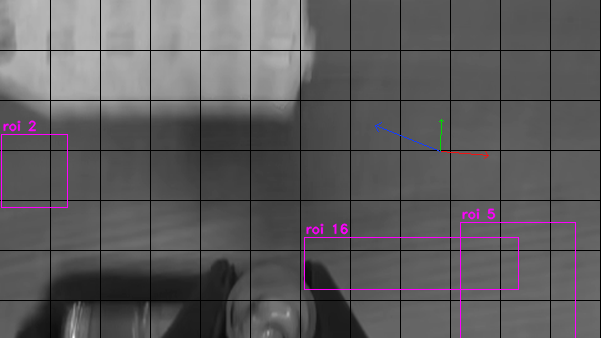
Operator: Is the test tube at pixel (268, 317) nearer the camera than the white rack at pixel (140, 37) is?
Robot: yes
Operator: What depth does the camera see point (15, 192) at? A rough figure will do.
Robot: 0.28 metres
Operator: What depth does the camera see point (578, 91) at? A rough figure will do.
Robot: 0.35 metres
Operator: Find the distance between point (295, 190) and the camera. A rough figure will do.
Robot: 0.30 metres
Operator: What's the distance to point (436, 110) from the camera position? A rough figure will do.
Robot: 0.33 metres
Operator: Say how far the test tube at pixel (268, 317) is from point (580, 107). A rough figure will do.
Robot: 0.36 metres
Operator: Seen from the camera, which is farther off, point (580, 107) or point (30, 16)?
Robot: point (580, 107)
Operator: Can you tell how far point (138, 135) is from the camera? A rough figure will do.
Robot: 0.29 metres
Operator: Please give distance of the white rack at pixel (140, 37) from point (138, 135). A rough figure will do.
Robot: 0.10 metres
